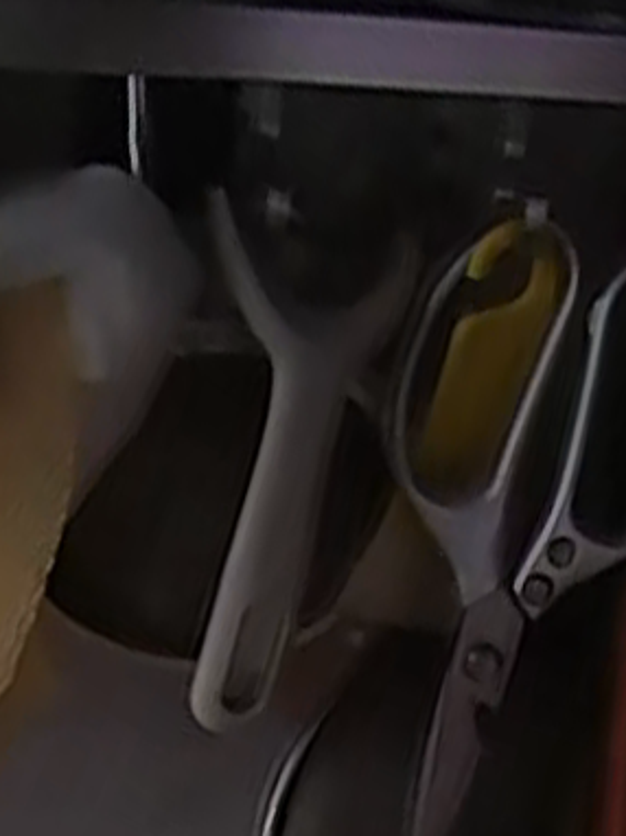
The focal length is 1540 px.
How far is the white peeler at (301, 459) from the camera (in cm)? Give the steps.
Opposite edges: (226, 193), (208, 732)
True size ≈ 14.0 cm
Size in pixels = sqrt((226 - 208)^2 + (732 - 193)^2) = 539 px
Distance = focal length * true size / size in pixels = 1540 * 14.0 / 539 = 40.0 cm
